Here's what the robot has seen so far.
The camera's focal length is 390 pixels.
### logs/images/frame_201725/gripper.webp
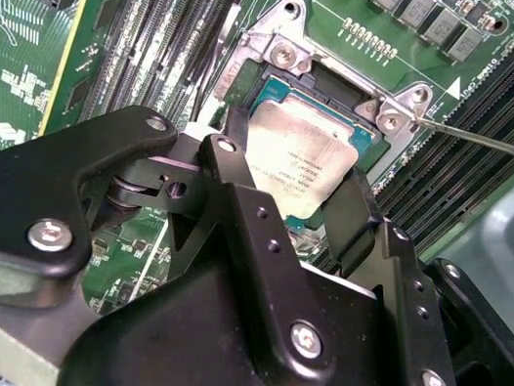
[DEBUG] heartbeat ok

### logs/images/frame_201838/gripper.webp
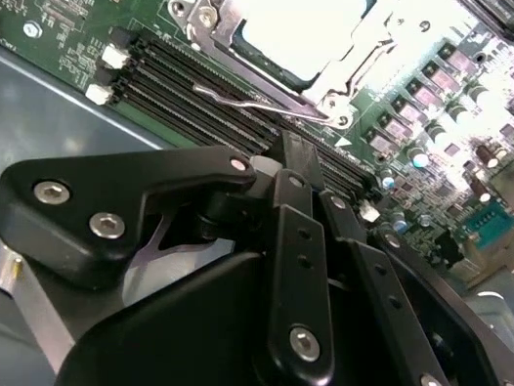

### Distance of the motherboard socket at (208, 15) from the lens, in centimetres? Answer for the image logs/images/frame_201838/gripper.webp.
16.6 centimetres

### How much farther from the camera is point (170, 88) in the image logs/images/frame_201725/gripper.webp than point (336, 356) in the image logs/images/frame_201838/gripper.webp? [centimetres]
6.5 centimetres

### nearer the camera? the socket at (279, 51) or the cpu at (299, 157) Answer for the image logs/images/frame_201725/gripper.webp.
the socket

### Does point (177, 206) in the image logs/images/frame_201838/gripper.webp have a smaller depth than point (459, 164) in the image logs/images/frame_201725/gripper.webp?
yes

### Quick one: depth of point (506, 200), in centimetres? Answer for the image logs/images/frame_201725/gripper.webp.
16.4 centimetres

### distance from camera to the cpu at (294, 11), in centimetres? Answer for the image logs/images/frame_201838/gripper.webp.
16.1 centimetres

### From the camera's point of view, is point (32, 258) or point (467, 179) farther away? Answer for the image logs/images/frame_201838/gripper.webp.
point (467, 179)

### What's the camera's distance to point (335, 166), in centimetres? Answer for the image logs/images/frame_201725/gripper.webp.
15.2 centimetres

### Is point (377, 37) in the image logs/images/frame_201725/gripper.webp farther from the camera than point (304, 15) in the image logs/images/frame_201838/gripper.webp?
no

